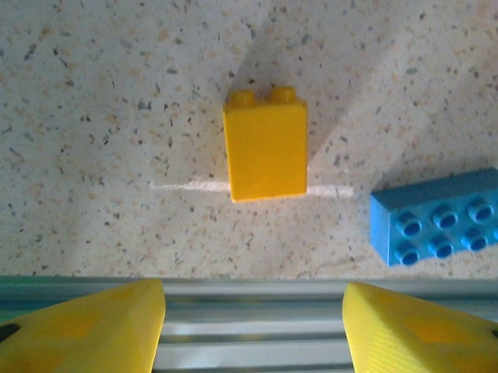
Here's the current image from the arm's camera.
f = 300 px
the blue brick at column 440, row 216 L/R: right
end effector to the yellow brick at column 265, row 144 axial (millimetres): 43
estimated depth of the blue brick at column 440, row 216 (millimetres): 129
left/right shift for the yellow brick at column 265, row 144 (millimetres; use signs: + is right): +4
